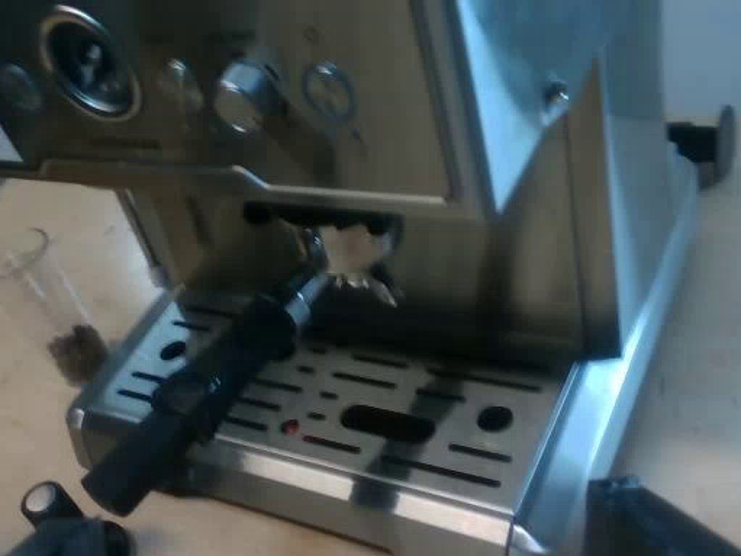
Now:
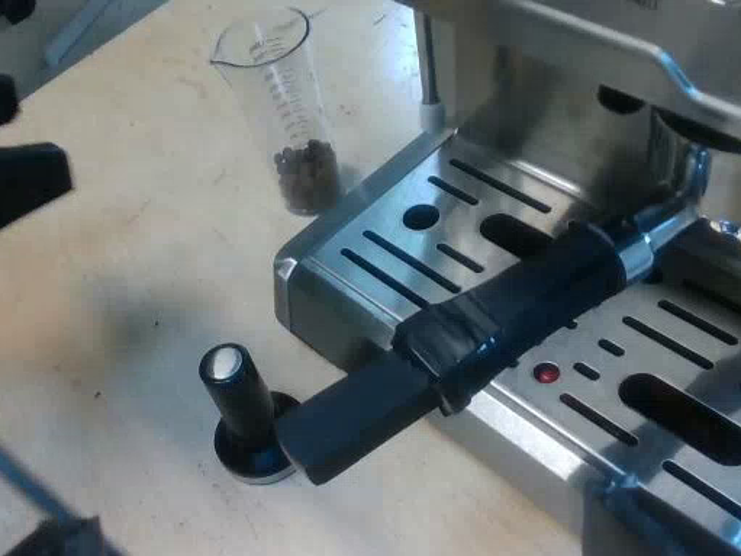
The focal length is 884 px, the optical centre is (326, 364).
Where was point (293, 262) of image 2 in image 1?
[81, 412]
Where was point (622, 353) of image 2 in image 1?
[337, 396]
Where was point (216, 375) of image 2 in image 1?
[36, 507]
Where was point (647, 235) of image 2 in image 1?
[299, 293]
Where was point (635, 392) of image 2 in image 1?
[352, 418]
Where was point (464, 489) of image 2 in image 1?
[263, 541]
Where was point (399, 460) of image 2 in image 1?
[208, 539]
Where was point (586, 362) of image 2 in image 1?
[315, 410]
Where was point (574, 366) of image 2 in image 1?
[308, 415]
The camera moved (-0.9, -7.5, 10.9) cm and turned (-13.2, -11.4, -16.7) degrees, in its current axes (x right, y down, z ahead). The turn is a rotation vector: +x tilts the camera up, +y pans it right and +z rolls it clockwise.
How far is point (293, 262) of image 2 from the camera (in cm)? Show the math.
Same point in image 1: (81, 412)
Lens distortion: small
Corrected for the turn = (81, 412) rotated by (13.2, 11.4, 16.7) degrees = (284, 164)
Parallax in y = 164 − 262 = -98 px
Pixels from centre = 164 − 364 = -200 px
Depth = (focal length × move down − pixels from centre × move ahead) / parallax = (884 × (-7.5) − (-200) × 10.9) / (-98) = (-6630 − (-2180)) / (-98) = -4450 / (-98) = 45.4 cm
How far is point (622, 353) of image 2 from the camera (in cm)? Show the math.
Same point in image 1: (337, 396)
Lens distortion: small
Corrected for the turn = (337, 396) rotated by (13.2, 11.4, 16.7) degrees = (536, 219)
Parallax in y = 219 − 353 = -134 px
Pixels from centre = 219 − 364 = -145 px
Depth = (focal length × move down − pixels from centre × move ahead) / parallax = (884 × (-7.5) − (-145) × 10.9) / (-134) = (-6630 − (-1580.5)) / (-134) = -5049.5 / (-134) = 37.7 cm
